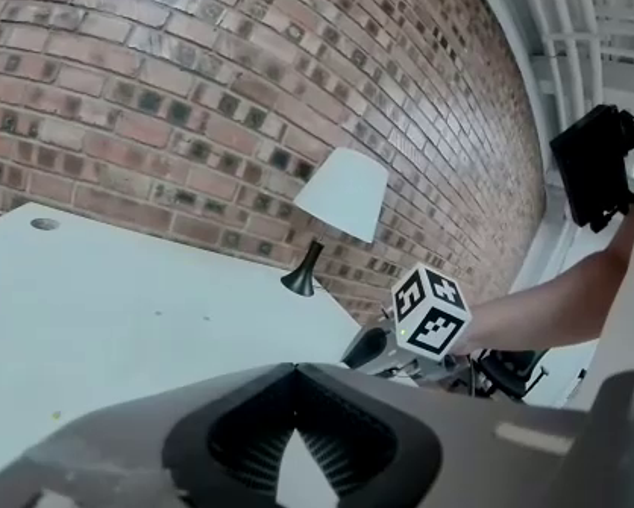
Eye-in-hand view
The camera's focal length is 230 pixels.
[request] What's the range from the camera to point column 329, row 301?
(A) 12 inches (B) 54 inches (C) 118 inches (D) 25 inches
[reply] (D) 25 inches
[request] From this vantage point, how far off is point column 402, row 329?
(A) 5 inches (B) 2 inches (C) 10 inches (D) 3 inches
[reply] (C) 10 inches
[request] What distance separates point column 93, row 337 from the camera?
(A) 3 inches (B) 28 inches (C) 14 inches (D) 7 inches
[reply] (D) 7 inches
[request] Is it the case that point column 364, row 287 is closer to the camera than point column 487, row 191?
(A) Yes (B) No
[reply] (A) Yes
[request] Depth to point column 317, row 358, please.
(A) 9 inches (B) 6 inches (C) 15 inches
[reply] (C) 15 inches
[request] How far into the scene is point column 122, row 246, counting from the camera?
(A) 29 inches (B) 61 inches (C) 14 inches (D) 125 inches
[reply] (C) 14 inches
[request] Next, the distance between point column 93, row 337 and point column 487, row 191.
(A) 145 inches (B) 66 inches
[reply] (B) 66 inches
